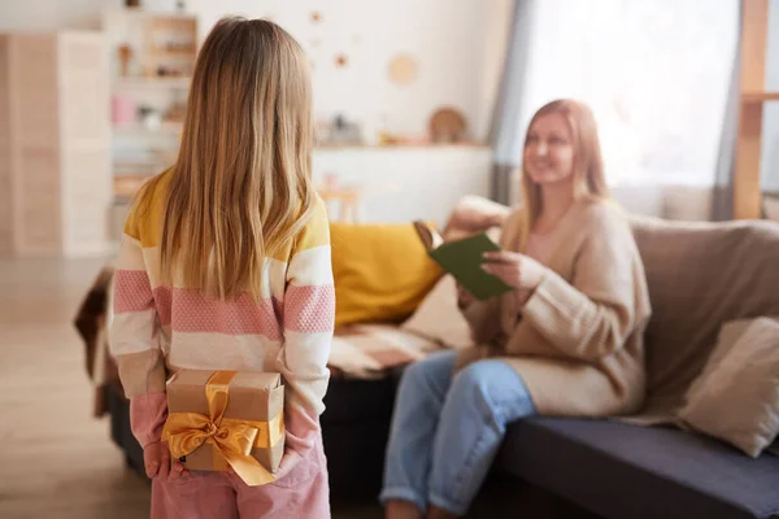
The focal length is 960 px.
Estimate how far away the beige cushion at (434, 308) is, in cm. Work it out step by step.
Edge pixels: (445, 275), (445, 347)
Actual size ≈ 23.1 cm
Size in pixels = 347 - 275 = 72 px
Distance = focal length * actual size / size in pixels = 960 * 23.1 / 72 = 308.0 cm
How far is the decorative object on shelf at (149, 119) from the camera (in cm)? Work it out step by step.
Edge pixels: (150, 106), (150, 129)
Actual size ≈ 18.6 cm
Size in pixels = 129 - 106 = 23 px
Distance = focal length * actual size / size in pixels = 960 * 18.6 / 23 = 776.3 cm
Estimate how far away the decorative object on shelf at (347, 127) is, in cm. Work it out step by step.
Edge pixels: (329, 129), (361, 129)
Actual size ≈ 24.8 cm
Size in pixels = 361 - 329 = 32 px
Distance = focal length * actual size / size in pixels = 960 * 24.8 / 32 = 744.0 cm
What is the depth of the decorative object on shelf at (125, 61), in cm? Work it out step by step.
Edge pixels: (124, 43), (126, 76)
Actual size ≈ 26.3 cm
Size in pixels = sqrt((126 - 124)^2 + (76 - 43)^2) = 33 px
Distance = focal length * actual size / size in pixels = 960 * 26.3 / 33 = 765.1 cm
